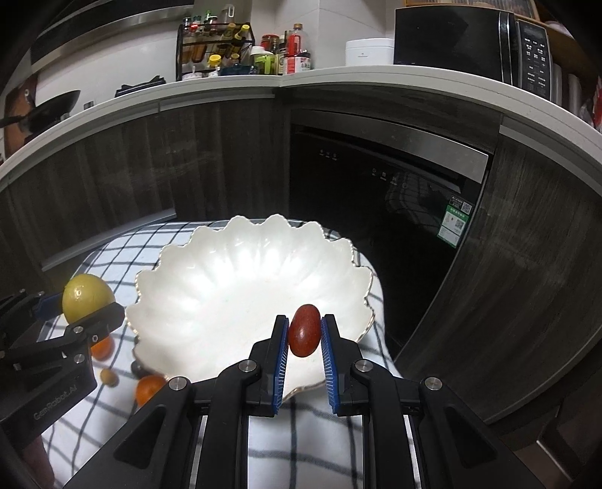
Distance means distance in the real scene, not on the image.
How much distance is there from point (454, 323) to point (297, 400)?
35.9 centimetres

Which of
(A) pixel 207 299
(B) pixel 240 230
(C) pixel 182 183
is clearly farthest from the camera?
(C) pixel 182 183

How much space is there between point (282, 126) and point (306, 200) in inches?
10.74

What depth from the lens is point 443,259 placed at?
1.240 ft

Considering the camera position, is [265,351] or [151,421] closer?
[151,421]

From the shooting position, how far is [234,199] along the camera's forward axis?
74.9 centimetres

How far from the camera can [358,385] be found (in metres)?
0.068

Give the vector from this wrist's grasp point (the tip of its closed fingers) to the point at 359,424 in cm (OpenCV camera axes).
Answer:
(5.1, 12.0, 4.5)

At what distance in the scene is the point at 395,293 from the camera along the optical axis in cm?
52.2

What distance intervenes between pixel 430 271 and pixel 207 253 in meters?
0.407

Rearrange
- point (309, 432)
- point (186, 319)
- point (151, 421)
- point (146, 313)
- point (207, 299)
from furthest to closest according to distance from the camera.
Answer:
point (207, 299) > point (186, 319) > point (146, 313) > point (309, 432) > point (151, 421)

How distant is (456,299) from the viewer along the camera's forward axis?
36.9cm

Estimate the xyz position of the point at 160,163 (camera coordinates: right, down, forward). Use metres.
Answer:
(-0.418, -0.277, 0.538)

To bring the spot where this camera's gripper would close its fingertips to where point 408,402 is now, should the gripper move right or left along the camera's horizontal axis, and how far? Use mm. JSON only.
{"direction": "right", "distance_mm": 33}

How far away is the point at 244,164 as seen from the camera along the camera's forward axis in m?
0.696

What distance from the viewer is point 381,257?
0.529 meters

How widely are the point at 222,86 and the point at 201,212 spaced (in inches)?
16.23

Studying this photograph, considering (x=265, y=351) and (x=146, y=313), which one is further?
(x=146, y=313)

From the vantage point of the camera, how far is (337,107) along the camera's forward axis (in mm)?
469

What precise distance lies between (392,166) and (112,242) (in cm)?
63.7

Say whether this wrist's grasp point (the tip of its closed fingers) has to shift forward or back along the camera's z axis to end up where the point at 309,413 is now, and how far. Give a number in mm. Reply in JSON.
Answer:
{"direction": "forward", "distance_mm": 58}

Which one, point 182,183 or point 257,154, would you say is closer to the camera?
point 182,183

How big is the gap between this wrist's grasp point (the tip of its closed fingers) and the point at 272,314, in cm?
16.4

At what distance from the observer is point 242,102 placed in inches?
22.33

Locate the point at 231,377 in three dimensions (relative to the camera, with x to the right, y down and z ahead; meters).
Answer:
(-0.024, 0.039, 0.066)

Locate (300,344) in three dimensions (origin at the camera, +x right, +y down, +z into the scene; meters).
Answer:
(-0.002, 0.041, 0.106)

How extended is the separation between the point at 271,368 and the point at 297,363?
0.165 metres
